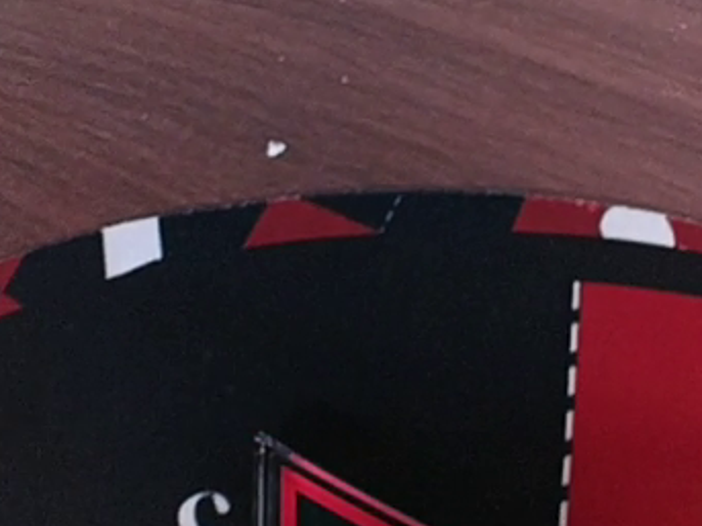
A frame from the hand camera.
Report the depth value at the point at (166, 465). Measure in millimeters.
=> about 112 mm
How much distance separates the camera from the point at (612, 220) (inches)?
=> about 4.7 in
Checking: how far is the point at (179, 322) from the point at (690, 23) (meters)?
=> about 0.128 m
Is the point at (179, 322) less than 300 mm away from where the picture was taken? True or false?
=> true
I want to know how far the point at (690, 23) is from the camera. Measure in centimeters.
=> about 14.0 cm
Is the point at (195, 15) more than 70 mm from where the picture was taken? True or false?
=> true
